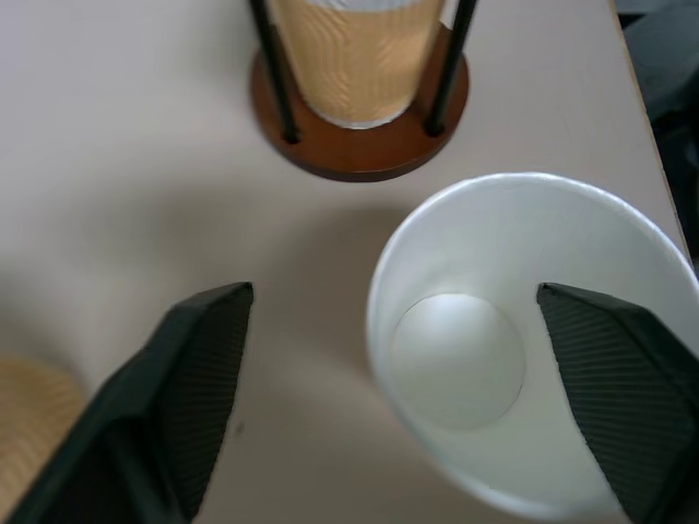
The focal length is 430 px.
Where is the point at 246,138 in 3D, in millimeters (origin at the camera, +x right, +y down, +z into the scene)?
(-49, -60, 204)

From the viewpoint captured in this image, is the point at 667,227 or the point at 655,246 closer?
the point at 655,246

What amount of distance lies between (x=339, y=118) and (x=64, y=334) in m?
0.149

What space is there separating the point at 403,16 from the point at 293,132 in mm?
70

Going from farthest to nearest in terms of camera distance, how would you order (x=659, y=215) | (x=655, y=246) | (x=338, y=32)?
(x=659, y=215), (x=338, y=32), (x=655, y=246)

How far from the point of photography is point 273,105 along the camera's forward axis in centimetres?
20.4

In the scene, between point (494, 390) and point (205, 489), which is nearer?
point (205, 489)

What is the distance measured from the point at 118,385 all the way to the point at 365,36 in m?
0.132

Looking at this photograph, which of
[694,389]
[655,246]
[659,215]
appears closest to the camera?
[694,389]

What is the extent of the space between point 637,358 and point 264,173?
0.166 metres

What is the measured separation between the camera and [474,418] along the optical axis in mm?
166

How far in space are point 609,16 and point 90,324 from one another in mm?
294

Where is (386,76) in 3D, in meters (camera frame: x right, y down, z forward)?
(0.014, -0.073, 0.167)

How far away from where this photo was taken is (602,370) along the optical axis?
7.7 cm

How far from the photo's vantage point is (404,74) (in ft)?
0.558

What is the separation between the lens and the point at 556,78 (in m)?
0.212

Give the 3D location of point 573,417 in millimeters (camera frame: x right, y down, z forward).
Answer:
(47, 32, 88)

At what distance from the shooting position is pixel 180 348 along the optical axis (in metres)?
0.066

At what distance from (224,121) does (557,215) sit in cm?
15.7

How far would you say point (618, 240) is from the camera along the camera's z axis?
11.8cm

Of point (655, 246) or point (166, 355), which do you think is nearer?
point (166, 355)

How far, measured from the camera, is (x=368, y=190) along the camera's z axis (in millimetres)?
197

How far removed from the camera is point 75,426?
58 millimetres
